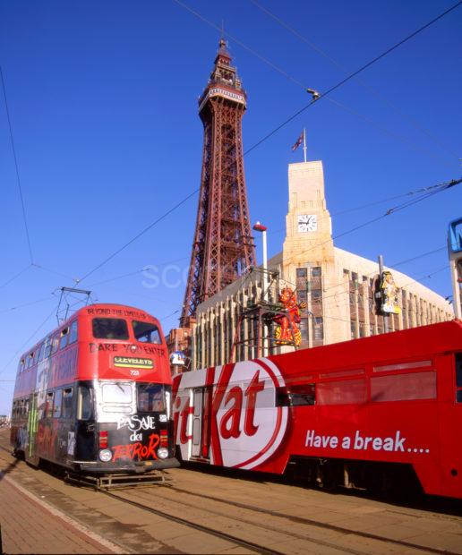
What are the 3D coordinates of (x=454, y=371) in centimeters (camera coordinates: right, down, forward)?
(414, 175, 988)

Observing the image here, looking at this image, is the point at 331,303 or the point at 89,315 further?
the point at 331,303

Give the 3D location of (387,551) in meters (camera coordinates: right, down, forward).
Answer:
(2.06, 3.63, 7.04)

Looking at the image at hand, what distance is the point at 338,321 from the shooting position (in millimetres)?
43656

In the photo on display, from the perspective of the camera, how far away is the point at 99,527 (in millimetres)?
8461

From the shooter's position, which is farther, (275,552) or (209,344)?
(209,344)

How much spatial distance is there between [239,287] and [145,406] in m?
39.6

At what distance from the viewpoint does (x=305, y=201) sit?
4772 cm

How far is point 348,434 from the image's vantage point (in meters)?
11.7

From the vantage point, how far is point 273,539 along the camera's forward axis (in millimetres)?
7695

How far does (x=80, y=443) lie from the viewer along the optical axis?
12969 mm

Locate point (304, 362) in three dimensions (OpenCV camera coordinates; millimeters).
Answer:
(1842, 2110, 13289)

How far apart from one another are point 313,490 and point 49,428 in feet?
26.4

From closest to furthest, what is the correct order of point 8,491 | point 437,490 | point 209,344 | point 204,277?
point 437,490
point 8,491
point 209,344
point 204,277

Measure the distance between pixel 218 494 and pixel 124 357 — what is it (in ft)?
13.4

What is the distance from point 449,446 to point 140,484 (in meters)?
7.52

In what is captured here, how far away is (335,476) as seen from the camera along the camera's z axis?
12.6 m

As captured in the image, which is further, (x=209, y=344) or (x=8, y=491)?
(x=209, y=344)

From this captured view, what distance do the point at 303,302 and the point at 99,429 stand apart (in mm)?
32319

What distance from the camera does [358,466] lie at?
39.5 ft

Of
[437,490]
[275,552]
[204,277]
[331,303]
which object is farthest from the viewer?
[204,277]

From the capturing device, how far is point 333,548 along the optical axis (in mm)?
7168

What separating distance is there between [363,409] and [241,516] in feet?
12.0
